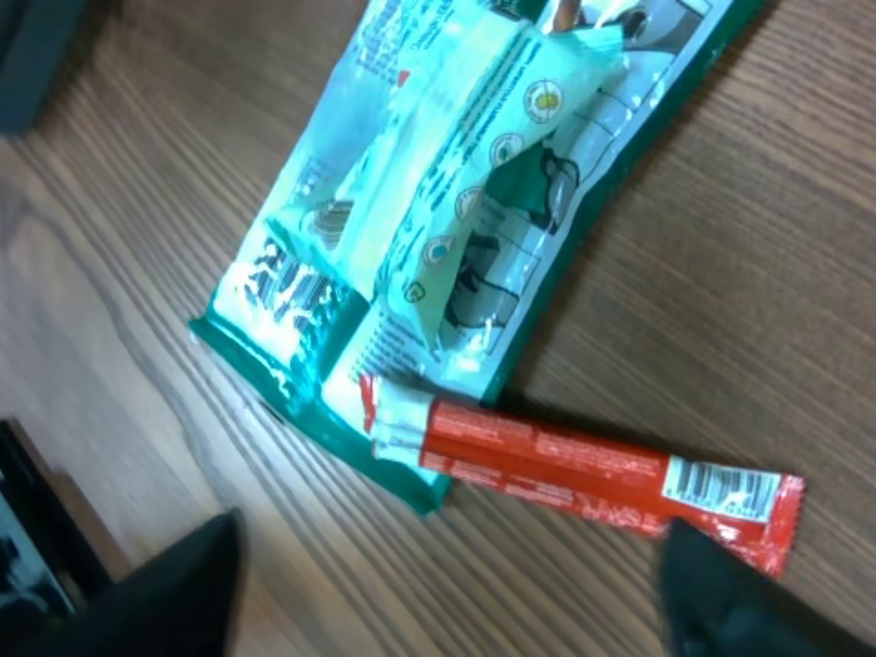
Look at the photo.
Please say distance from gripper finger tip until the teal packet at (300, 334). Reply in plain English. The straight-line distance between the gripper tips and the teal packet at (300, 334) is 6.7 inches.
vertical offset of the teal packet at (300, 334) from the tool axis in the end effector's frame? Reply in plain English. The up/down offset of the teal packet at (300, 334) from the tool axis, in the end effector's frame, is 1.4 inches down.
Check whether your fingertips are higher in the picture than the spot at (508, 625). Yes.
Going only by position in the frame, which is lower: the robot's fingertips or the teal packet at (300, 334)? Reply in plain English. In the frame, the robot's fingertips appear lower than the teal packet at (300, 334).
